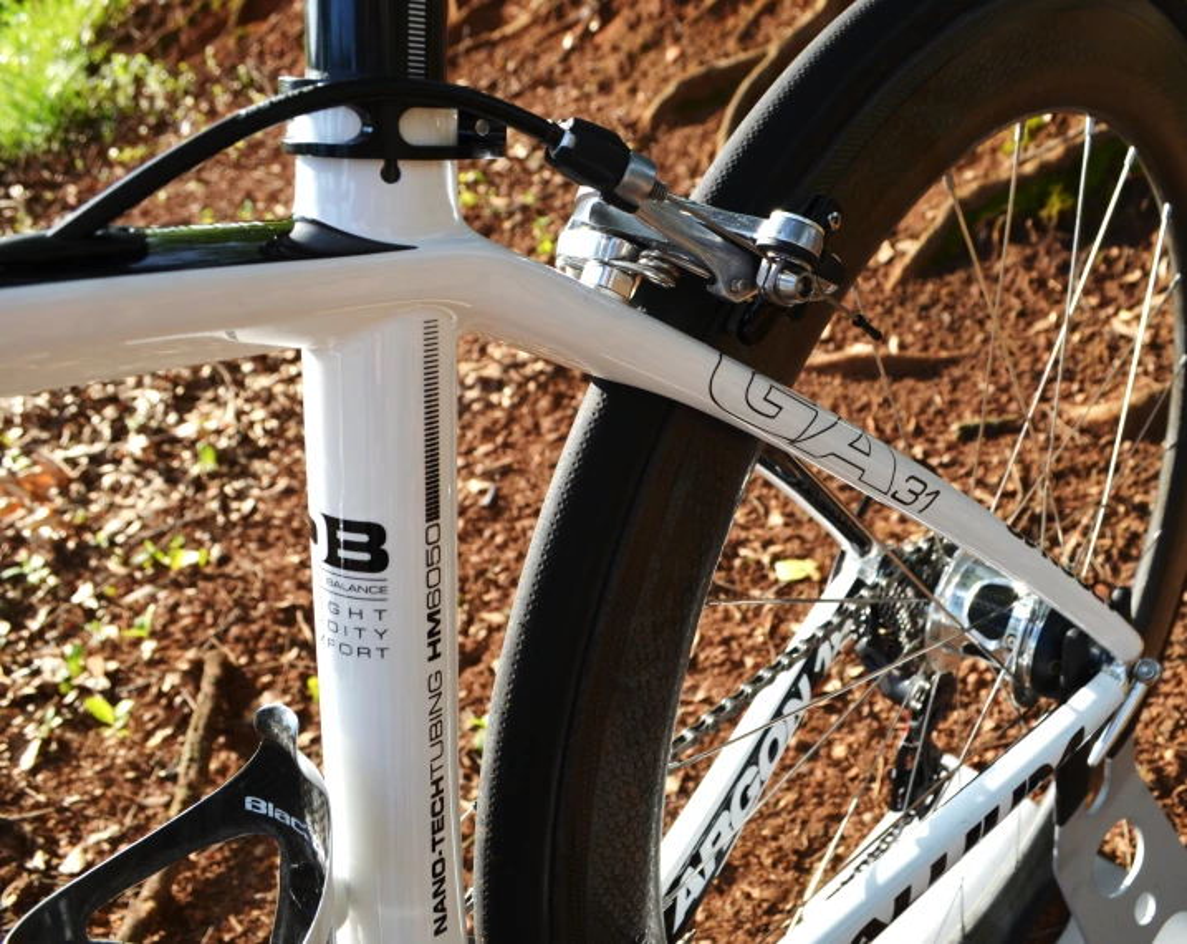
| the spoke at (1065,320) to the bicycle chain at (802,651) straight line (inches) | 6.6 |
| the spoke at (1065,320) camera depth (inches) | 29.0 |
